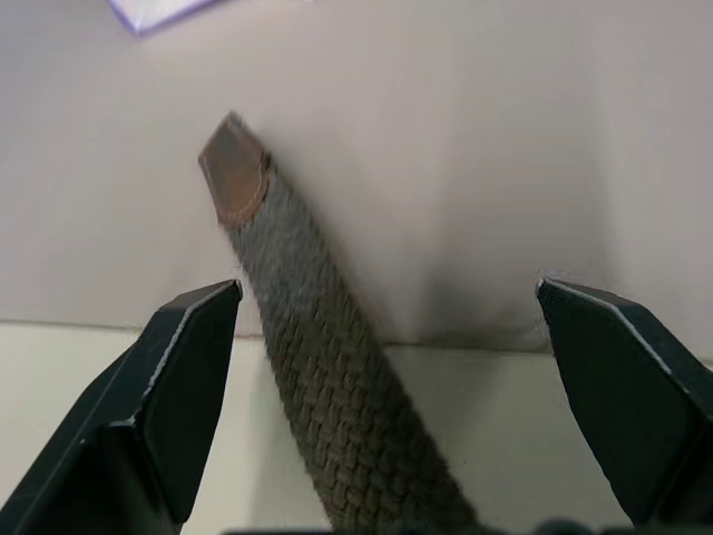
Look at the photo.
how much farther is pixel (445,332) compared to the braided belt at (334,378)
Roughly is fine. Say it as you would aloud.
One inch.

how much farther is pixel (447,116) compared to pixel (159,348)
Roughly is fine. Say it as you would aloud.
Four inches.

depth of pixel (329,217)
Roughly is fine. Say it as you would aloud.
Six inches.

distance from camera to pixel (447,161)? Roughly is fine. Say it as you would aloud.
Six inches.

